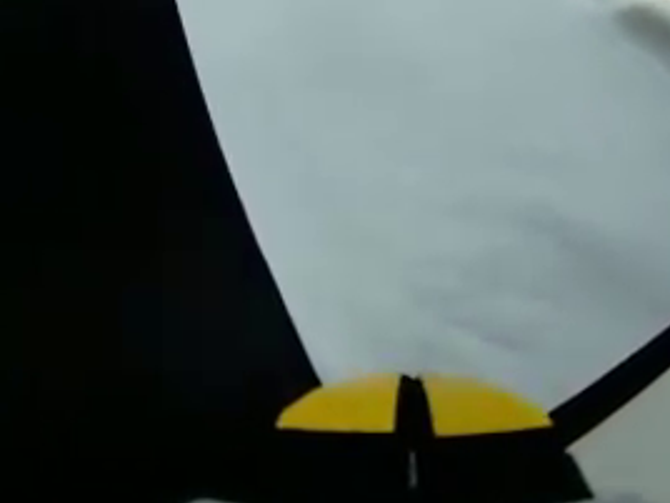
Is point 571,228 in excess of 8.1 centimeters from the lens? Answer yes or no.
yes

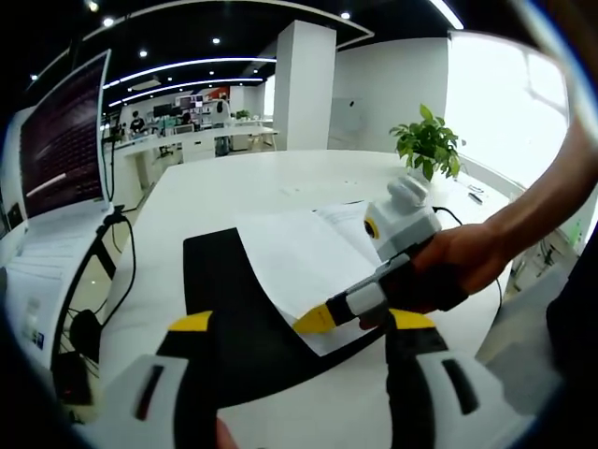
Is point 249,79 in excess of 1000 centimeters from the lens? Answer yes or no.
no

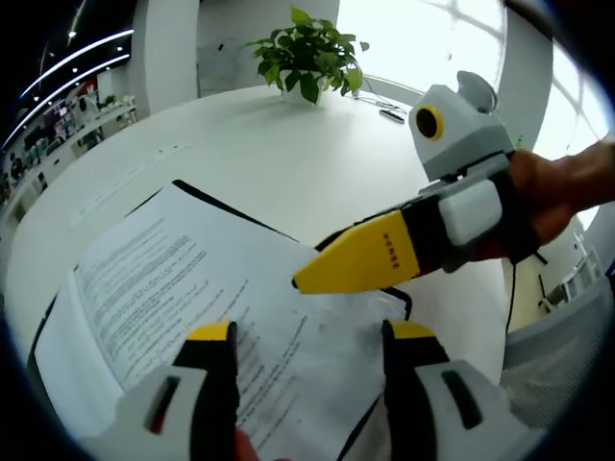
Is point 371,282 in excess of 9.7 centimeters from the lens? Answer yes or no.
no

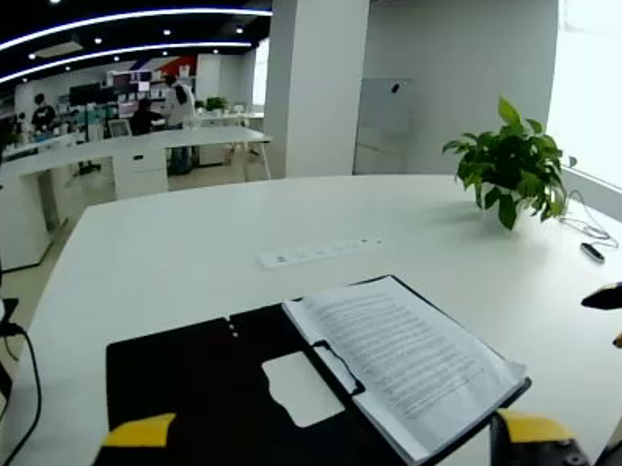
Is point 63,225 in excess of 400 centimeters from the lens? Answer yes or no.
no

